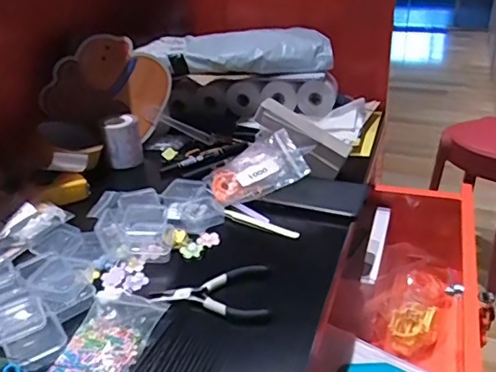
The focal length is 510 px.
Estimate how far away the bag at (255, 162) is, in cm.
62.8
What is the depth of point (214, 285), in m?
0.471
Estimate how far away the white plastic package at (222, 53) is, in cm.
79.4
